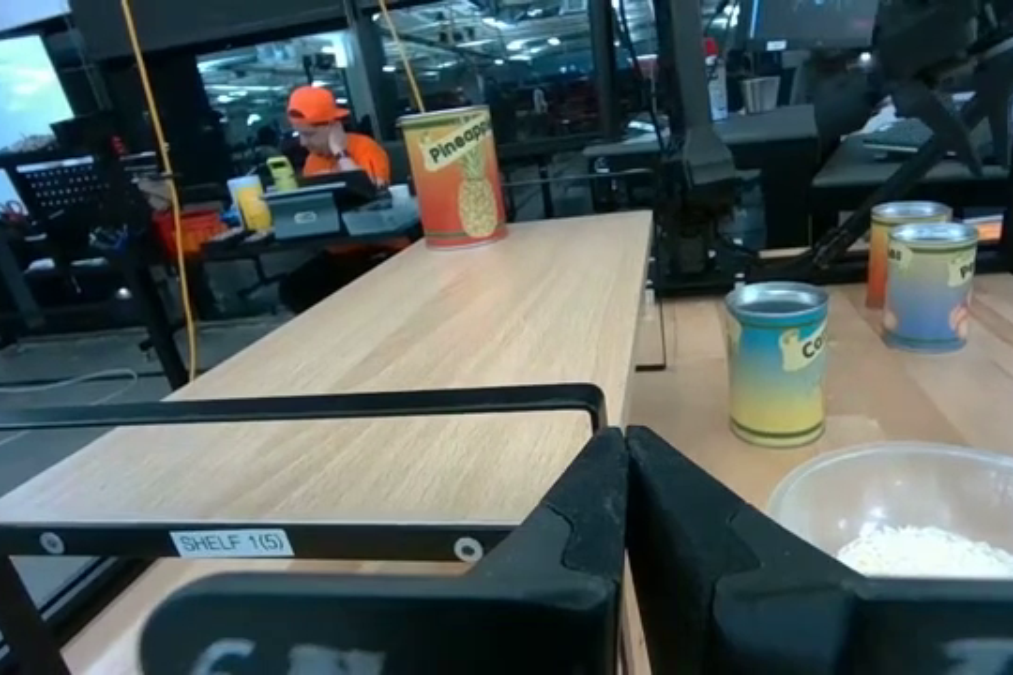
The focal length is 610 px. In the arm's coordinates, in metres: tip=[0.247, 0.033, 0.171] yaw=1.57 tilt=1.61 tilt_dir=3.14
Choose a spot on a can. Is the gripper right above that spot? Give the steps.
Can: at (775, 319)
Going straight down, the gripper lands at: (631, 596)
Offset right in the image ≈ 0.118 m
Offset up in the image ≈ 0.279 m
Image right, in the arm's axes = (cos(yaw), sin(yaw)) = (cos(1.57), sin(1.57)) = (0.001, 1.000)
Image up, in the arm's axes = (-sin(yaw), cos(yaw)) = (-1.000, 0.001)
Move = offset right × image right + offset up × image up = 0.118 × (0.001, 1.000) + 0.279 × (-1.000, 0.001) = (-0.279, 0.118) m
Target = tip + move = (0.247, 0.033) + (-0.279, 0.118) = (-0.032, 0.151) m
Length of the move = √((-0.279)² + 0.118²) = 0.303 m
Lined up (within 0.02 m)? 0.303 ≥ 0.02, so no
